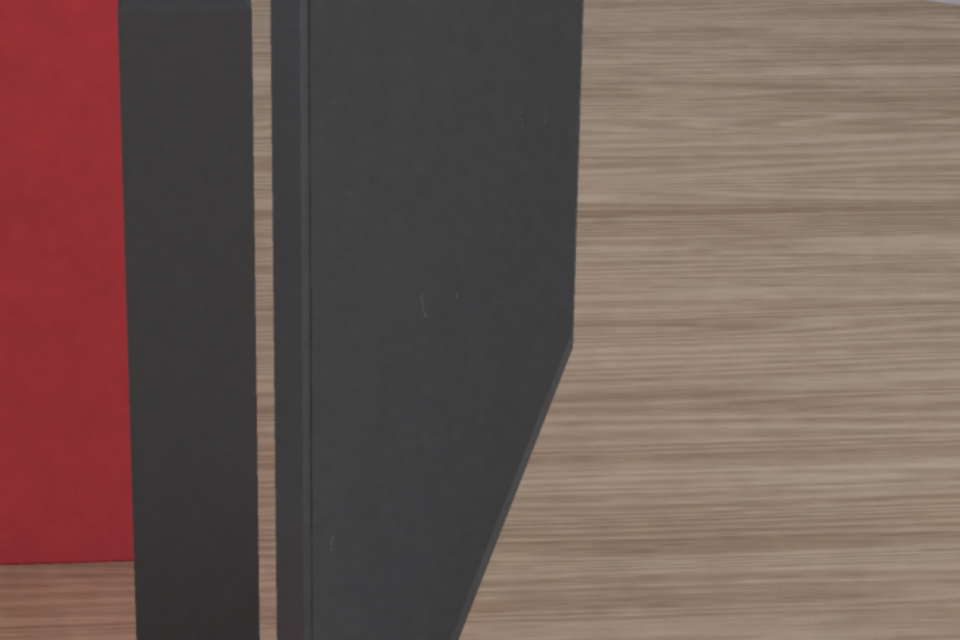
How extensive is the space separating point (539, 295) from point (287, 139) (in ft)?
1.574

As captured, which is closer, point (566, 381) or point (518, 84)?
point (518, 84)

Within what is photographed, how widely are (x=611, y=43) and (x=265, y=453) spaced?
1.495m

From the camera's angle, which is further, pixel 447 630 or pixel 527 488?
pixel 527 488

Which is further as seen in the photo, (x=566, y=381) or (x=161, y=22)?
(x=566, y=381)

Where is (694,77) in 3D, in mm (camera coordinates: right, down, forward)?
(302, -342, 4240)

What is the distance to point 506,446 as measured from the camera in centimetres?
121.5

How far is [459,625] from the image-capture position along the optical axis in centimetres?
113.6

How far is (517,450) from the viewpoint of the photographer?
4.091ft

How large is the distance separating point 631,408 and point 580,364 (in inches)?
4.98

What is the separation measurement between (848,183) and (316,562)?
9.939 ft

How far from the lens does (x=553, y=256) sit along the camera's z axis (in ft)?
4.288

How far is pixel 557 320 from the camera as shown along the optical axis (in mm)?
1337

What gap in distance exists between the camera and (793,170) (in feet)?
12.734

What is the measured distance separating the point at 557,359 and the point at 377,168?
1.486ft

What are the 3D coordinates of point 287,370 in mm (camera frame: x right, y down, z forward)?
(-53, 14, 827)

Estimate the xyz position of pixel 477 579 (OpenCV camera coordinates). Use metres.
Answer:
(-0.001, 0.101, 1.171)

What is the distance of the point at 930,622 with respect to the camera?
8.983ft

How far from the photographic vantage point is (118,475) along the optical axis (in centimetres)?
278.5

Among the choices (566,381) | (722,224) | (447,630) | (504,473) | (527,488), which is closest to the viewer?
(447,630)

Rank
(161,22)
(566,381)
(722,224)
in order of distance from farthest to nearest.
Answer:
(722,224), (566,381), (161,22)

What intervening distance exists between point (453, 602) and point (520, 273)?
16.1cm

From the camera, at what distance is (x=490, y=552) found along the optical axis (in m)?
1.199
